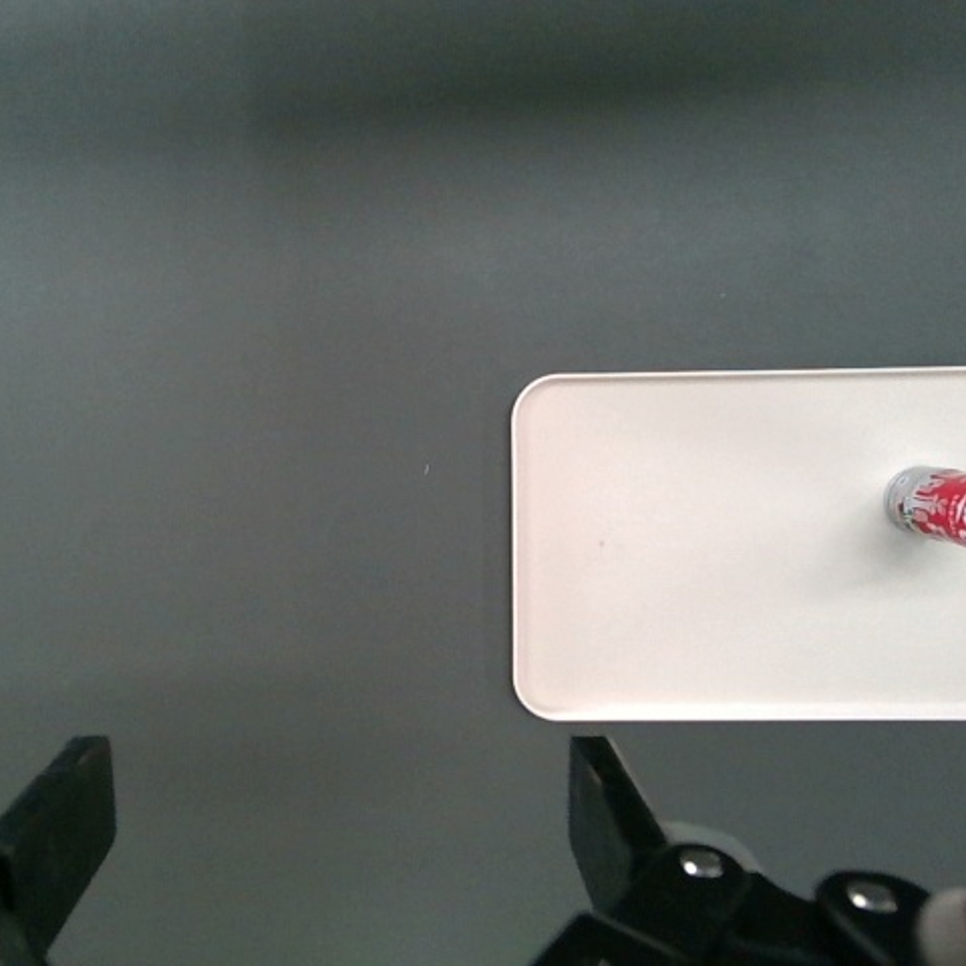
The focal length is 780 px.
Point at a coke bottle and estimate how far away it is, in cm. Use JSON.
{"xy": [956, 510], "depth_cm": 49.8}
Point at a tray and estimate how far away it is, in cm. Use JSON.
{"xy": [695, 566], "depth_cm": 59.5}
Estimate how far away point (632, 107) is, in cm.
57.0
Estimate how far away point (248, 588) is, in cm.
61.9
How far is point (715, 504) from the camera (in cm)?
59.0
